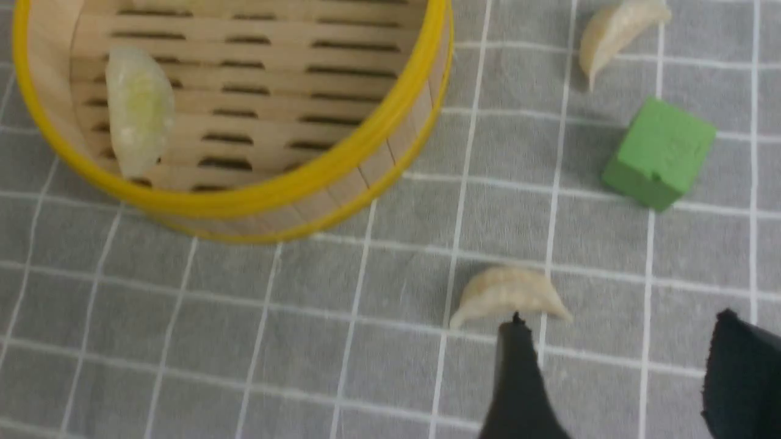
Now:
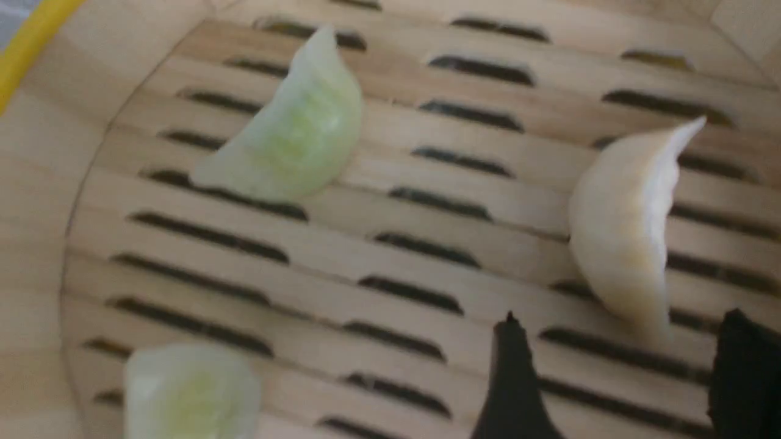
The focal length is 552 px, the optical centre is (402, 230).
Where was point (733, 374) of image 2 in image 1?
on the gripper
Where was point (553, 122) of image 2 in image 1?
out of view
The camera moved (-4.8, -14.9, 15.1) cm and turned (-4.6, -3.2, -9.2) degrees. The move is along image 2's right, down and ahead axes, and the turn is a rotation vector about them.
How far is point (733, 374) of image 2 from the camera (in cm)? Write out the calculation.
In image 1: it moves with the camera, so can't triangulate
Depth by eye ≈ 10.0 cm
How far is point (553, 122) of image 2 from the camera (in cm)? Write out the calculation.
In image 1: out of view, so can't triangulate
Depth by eye ≈ 15.5 cm
